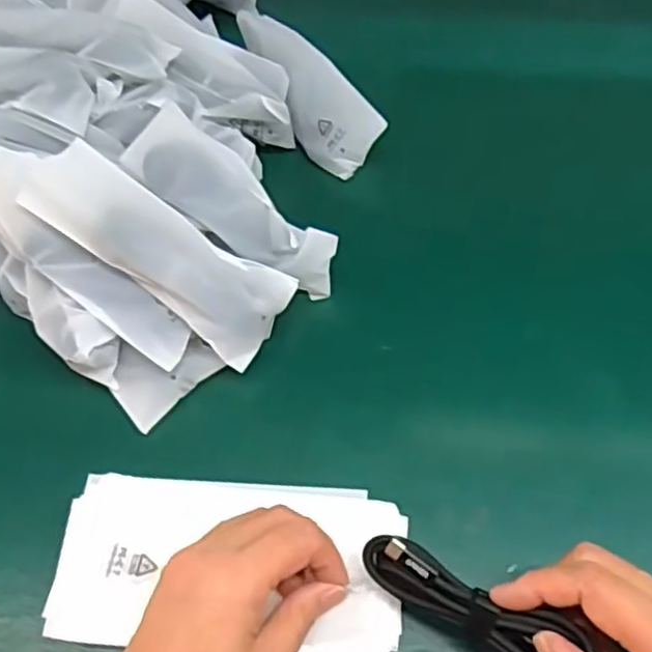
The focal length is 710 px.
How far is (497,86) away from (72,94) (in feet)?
1.049

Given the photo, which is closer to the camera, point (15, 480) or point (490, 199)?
point (15, 480)

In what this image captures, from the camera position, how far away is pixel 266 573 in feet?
0.980

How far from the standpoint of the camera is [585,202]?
52.1 centimetres

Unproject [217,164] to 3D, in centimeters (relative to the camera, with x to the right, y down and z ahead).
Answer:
(-6.5, -9.7, 43.2)

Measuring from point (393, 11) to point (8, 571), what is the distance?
1.672 feet

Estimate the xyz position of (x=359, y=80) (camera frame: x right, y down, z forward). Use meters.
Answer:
(0.026, -0.194, 0.566)

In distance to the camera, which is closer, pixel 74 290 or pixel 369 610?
pixel 369 610

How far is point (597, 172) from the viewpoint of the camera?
0.528m

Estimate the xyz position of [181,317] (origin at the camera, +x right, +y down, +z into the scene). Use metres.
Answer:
(-0.083, -0.005, 0.411)

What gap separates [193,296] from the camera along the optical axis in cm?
40.2

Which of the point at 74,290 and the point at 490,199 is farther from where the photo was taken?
the point at 490,199

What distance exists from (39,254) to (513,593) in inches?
12.35

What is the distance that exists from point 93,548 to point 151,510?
35 mm

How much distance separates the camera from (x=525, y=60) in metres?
0.578

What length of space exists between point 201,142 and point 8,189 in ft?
0.366

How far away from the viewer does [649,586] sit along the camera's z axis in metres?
0.290

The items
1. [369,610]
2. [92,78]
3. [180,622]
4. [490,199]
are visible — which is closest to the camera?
[180,622]

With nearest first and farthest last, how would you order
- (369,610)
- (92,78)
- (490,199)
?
(369,610) < (92,78) < (490,199)

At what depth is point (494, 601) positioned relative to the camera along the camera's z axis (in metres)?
0.306

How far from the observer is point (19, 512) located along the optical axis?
1.386ft

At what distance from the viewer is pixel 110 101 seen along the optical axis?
48.4cm

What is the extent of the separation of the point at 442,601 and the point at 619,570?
0.258ft
